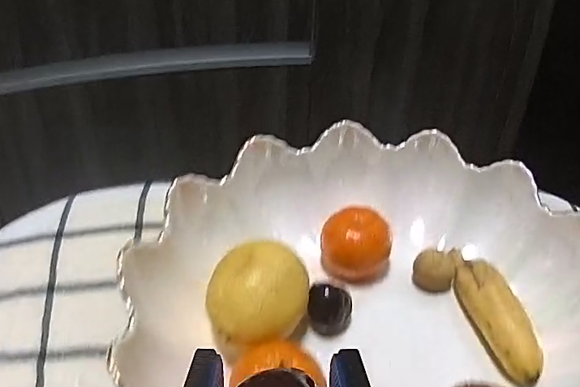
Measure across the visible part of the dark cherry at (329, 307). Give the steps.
Real size ≈ 3.1 cm
Opposite edges: (326, 337), (332, 284)
Size in pixels = √((332 − 326)² + (337 − 284)²) = 53 px
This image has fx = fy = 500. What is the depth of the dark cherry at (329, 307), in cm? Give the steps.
Distance = focal length × real size / size in pixels = 500 × 3.1 / 53 = 29.2 cm
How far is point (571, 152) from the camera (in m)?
0.712
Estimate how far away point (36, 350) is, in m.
0.283
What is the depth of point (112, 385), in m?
0.270
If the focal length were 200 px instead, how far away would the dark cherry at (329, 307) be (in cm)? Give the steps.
Distance = focal length × real size / size in pixels = 200 × 3.1 / 53 = 11.7 cm
